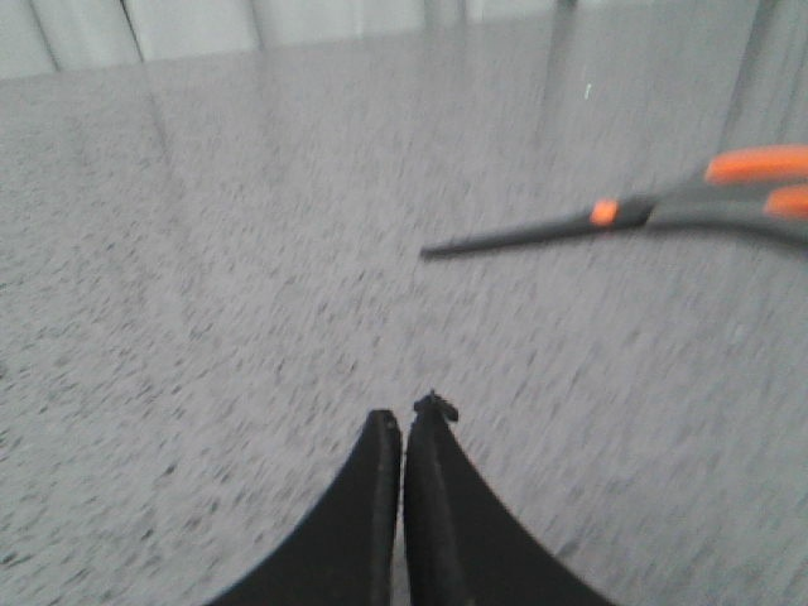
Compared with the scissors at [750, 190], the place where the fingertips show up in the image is lower.
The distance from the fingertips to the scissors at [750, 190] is 24.3 cm.
